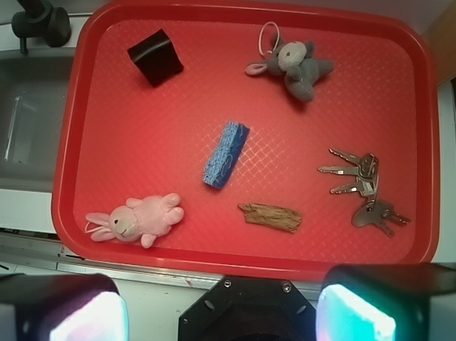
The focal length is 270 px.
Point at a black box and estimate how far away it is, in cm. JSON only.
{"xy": [155, 57], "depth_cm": 26.1}
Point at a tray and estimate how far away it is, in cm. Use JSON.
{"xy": [154, 152], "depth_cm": 29.2}
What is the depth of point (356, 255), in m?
0.274
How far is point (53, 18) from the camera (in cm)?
28.8
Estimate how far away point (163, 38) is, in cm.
25.4
